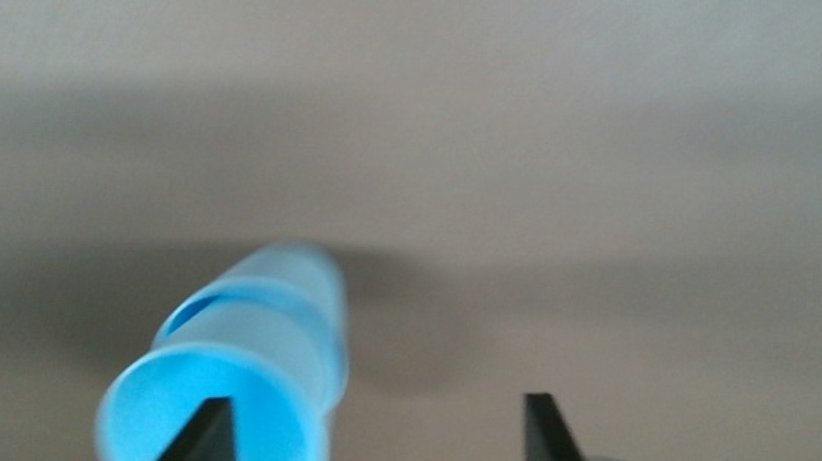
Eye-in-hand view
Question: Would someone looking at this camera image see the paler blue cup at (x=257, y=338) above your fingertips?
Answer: yes

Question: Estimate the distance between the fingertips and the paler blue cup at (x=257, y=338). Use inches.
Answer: 2.0

